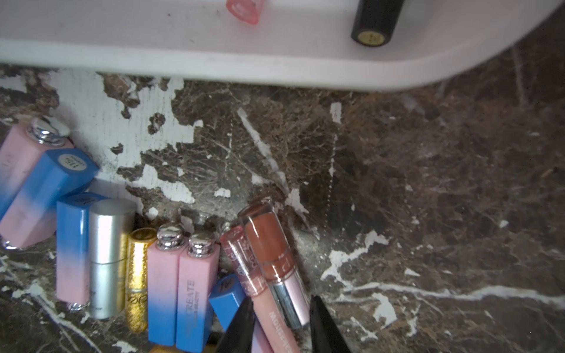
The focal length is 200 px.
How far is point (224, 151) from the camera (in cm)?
12.6
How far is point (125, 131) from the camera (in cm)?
12.9
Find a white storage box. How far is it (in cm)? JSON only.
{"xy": [275, 67], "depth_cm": 5.1}
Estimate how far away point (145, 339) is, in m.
0.165
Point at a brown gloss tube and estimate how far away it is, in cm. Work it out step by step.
Pixel: (268, 244)
Opposite edges: (252, 204), (304, 325)
Size in pixels = sqrt((304 - 252)^2 + (325 - 204)^2) = 132 px
Physical size ≈ 7.9 cm
Distance from the camera = focal length * physical size / size in pixels = 200 * 7.9 / 132 = 12.0 cm
